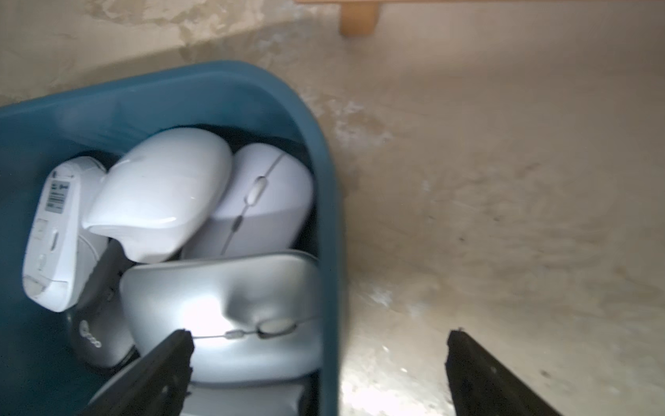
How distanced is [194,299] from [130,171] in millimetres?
72

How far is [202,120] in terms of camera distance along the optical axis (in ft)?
0.459

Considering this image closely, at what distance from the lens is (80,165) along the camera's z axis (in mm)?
173

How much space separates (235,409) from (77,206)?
15.8 cm

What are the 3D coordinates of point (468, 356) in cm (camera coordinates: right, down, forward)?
(4.2, 4.2, 8.6)

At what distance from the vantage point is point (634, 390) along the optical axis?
0.390 ft

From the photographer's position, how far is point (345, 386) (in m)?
0.150

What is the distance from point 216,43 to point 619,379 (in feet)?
0.881

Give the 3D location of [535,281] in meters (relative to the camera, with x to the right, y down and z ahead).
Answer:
(0.092, 0.031, 0.127)

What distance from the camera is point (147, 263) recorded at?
130 mm

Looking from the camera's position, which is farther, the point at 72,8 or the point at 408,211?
the point at 72,8

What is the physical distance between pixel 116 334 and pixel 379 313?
15.4 cm

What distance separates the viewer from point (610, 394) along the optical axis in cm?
12.1

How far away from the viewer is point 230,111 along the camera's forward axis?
131 millimetres

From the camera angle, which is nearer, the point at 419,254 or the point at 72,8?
the point at 419,254

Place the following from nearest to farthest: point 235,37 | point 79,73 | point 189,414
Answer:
point 189,414, point 235,37, point 79,73

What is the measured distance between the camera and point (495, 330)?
0.431 ft

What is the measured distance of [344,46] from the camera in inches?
5.95

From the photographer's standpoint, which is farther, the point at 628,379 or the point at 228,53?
the point at 228,53

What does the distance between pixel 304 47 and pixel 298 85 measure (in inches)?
0.87

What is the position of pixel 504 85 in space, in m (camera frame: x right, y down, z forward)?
(0.083, -0.055, 0.130)

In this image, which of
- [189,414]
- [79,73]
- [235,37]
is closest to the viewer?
[189,414]

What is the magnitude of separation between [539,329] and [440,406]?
0.189ft
